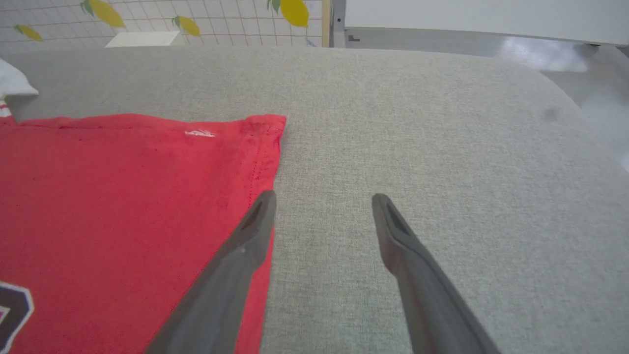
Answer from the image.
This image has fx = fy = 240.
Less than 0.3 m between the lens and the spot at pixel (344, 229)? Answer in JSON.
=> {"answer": true}
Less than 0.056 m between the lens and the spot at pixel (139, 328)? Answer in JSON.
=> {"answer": false}
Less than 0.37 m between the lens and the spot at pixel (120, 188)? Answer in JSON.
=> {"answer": true}
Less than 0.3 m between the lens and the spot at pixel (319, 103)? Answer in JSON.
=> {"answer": true}
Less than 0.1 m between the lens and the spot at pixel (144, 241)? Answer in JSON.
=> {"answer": false}
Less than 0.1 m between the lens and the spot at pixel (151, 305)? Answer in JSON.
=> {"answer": false}
